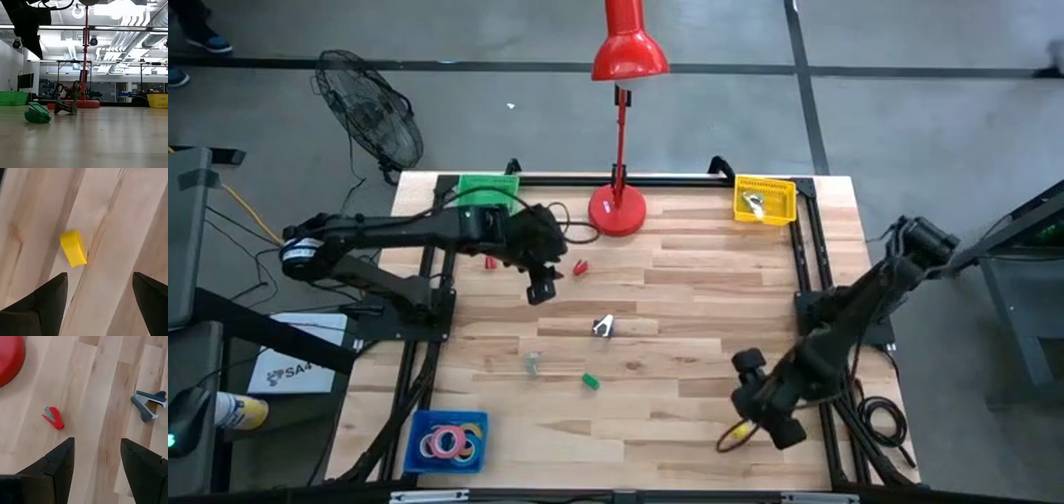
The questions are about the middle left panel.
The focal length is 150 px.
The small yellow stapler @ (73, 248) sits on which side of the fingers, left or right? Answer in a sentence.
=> To line up with the small yellow stapler @ (73, 248), the gripper must shift left.
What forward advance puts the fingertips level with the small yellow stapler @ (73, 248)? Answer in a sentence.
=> Projected onto the approach axis, the distance from the fingertips to the small yellow stapler @ (73, 248) comes to 5.6 centimeters.
